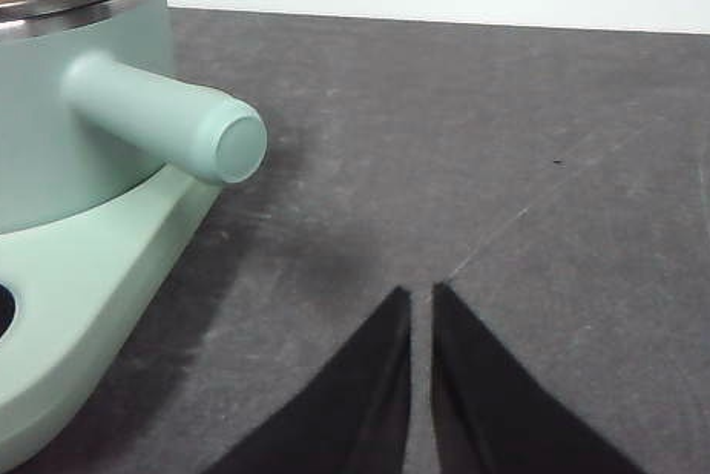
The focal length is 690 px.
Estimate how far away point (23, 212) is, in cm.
28.1
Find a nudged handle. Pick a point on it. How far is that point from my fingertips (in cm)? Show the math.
Where the fingertips would meet: pixel (424, 309), depth ≈ 12.3 cm
Nudged handle: pixel (193, 126), depth ≈ 23.4 cm
Ahead = object depth − fingertip depth = 23.4 − 12.3 = 11.1 cm
Right of the fingertips ≈ -7.7 cm
Down from the fingertips ≈ -3.5 cm
Total distance = √(ahead² + right² + down²) = √(11.1² + (-7.7)² + (-3.5)²) = 14.0 cm
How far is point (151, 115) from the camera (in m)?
0.246
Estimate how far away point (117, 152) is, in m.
0.299
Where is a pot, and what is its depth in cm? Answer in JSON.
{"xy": [54, 103], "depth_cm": 26.9}
